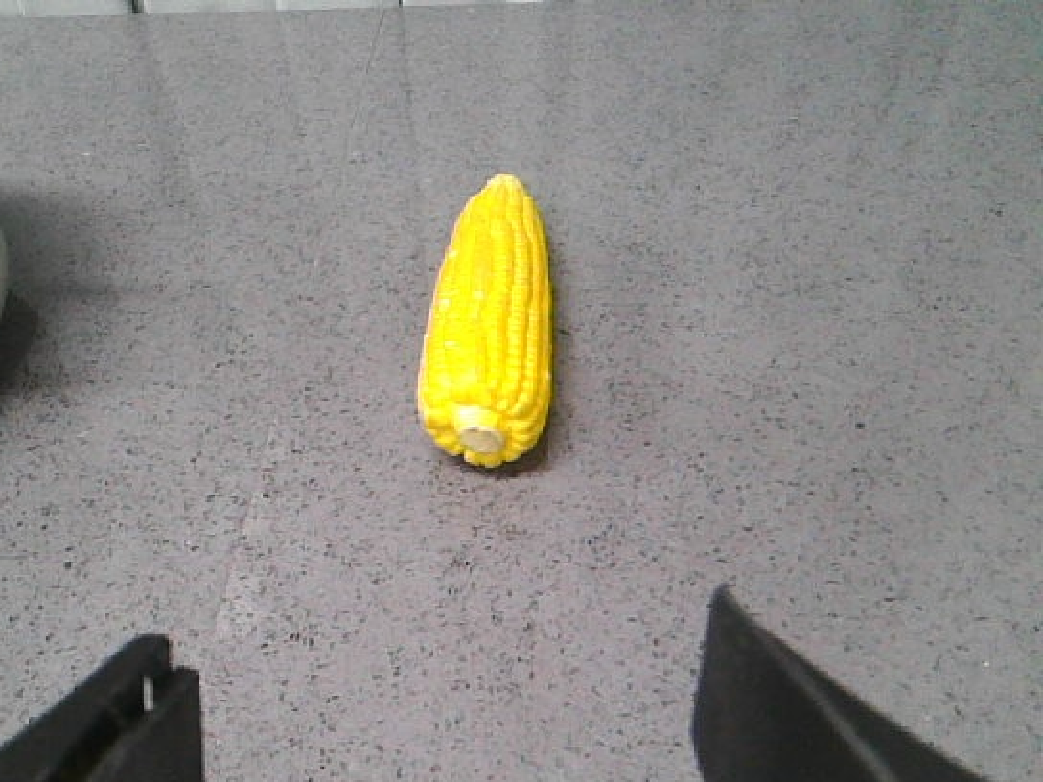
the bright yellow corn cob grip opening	0.050 m
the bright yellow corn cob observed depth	0.352 m
